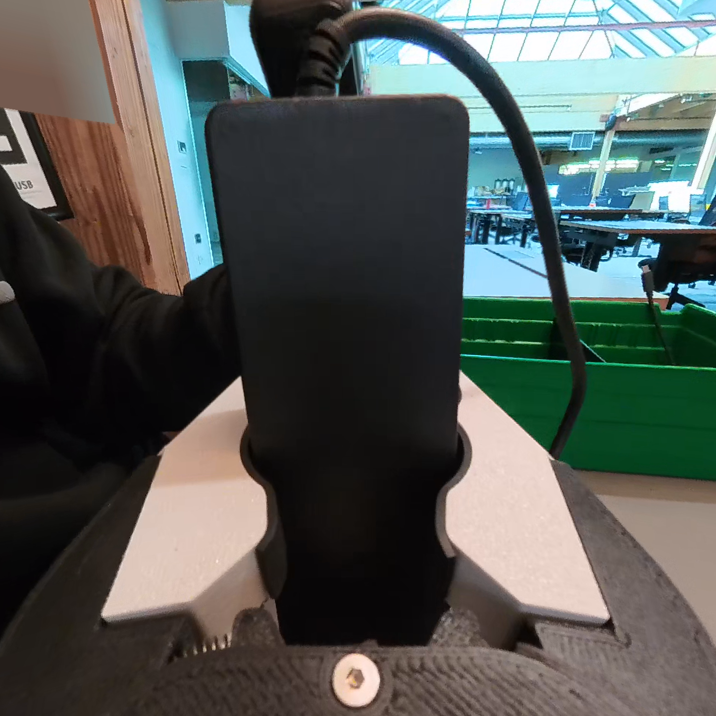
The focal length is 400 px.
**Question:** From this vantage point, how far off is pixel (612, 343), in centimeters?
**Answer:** 48.0 cm.

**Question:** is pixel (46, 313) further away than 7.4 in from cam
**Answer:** Yes.

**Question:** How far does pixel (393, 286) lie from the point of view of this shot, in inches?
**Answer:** Close to 3.0 in.

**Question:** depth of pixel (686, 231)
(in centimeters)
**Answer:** Around 291.4 cm.

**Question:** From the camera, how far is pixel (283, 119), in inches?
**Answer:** Roughly 2.7 in.

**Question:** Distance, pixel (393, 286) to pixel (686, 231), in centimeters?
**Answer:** About 373.9 cm apart.

